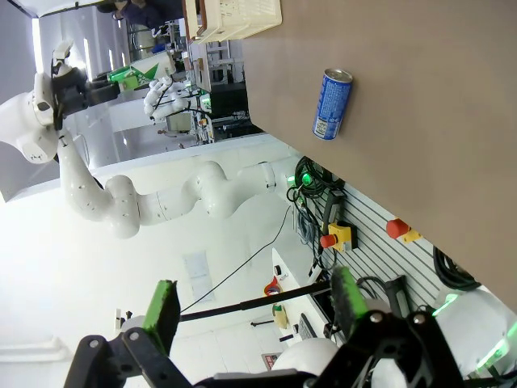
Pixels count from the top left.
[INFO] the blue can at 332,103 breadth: 2.0 in
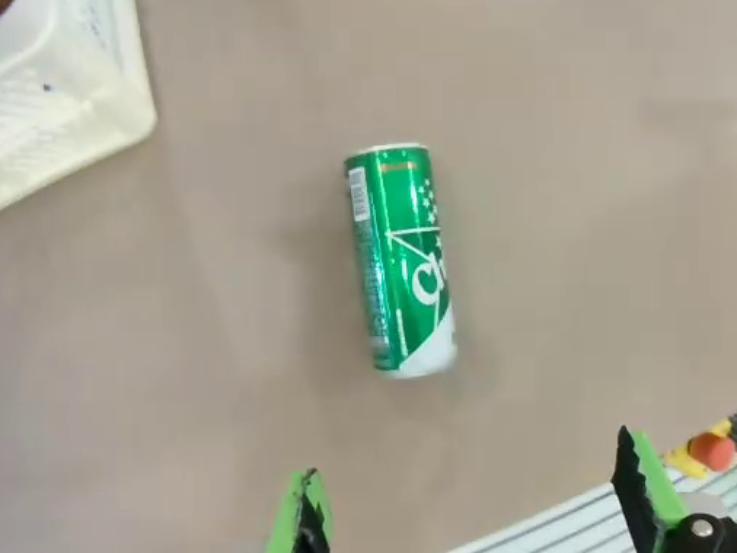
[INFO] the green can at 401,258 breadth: 2.0 in
